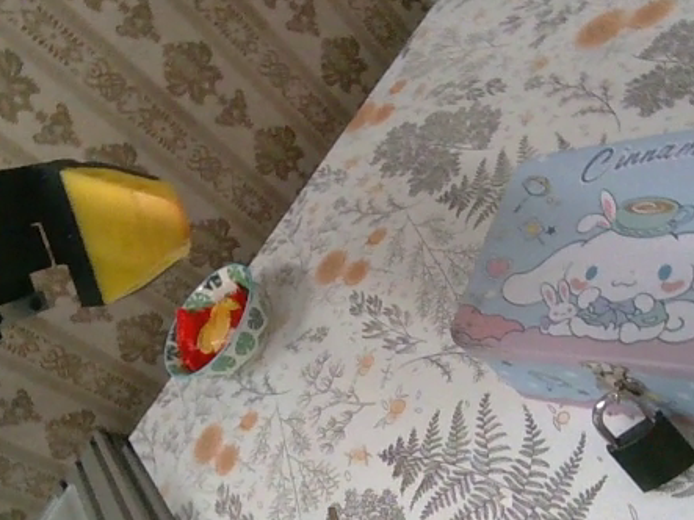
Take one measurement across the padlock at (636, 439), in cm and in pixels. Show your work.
True span ≈ 3.2 cm
Endpoints: (614, 459), (665, 415)
Apparent span = √((665 − 614)² + (459 − 415)²) = 67 px
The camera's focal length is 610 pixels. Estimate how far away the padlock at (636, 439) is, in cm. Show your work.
Distance = focal length × true span / apparent span = 610 × 3.2 / 67 = 29.1 cm
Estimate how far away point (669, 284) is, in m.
0.267
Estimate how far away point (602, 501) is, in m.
0.315
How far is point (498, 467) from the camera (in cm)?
36.4
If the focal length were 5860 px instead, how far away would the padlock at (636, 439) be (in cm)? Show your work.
Distance = focal length × true span / apparent span = 5860 × 3.2 / 67 = 279.9 cm
